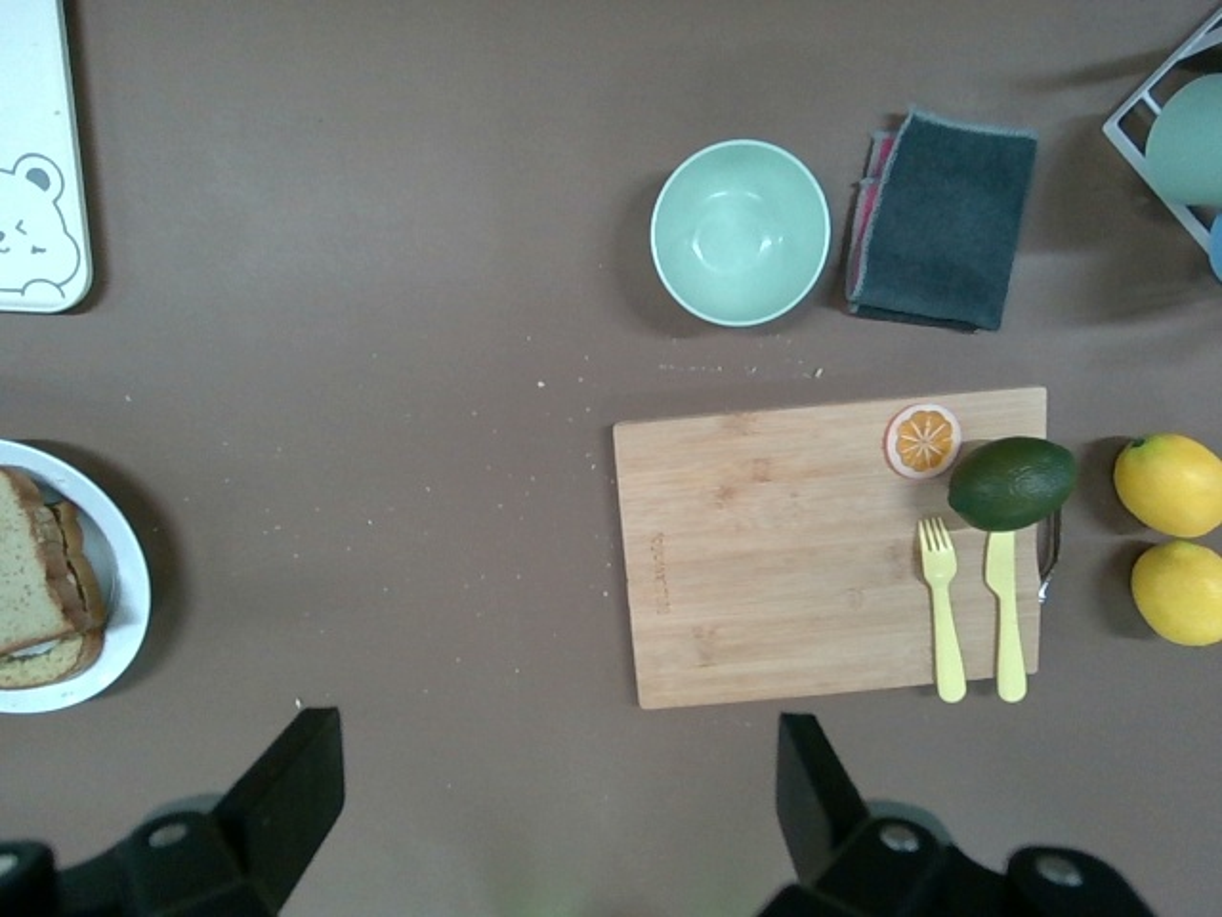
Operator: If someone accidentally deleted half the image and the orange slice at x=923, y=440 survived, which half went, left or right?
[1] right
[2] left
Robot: [2] left
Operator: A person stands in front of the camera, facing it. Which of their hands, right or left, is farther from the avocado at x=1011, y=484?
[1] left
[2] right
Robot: [2] right
